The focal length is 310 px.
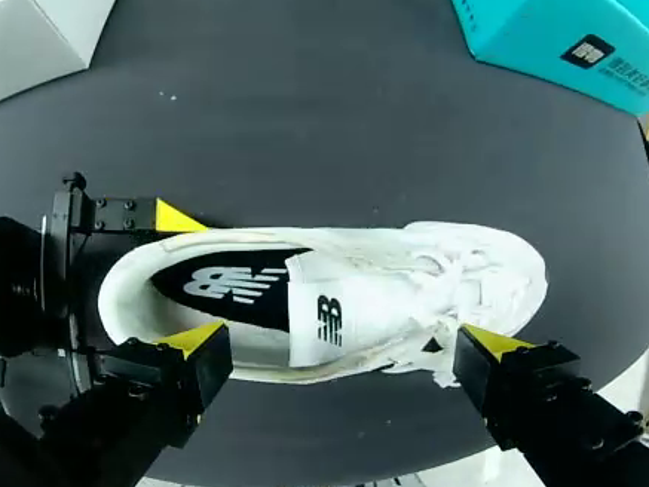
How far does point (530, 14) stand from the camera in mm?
176

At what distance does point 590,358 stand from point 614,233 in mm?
161

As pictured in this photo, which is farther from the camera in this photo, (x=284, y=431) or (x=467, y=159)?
(x=467, y=159)

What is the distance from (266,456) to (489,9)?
45.5cm

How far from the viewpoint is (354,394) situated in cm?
22.9

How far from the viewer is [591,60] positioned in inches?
8.25

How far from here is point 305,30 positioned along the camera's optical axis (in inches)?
9.70

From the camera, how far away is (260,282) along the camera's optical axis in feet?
0.602

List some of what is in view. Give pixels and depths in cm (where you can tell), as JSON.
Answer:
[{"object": "dark insole", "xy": [226, 285], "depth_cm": 18.0}, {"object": "white tongue", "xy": [321, 321]}]

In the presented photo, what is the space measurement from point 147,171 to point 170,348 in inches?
7.68

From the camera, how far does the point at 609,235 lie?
0.892 feet

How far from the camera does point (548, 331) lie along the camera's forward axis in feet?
0.828

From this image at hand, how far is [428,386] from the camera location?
236mm

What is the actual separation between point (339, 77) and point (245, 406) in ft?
0.929

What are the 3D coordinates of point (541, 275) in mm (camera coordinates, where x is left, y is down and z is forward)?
(-162, 27, 195)

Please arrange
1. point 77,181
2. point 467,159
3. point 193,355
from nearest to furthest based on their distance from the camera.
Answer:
1. point 193,355
2. point 77,181
3. point 467,159

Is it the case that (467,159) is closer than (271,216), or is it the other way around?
(271,216)

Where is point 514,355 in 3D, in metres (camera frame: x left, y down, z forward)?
(-0.052, 0.032, 0.072)
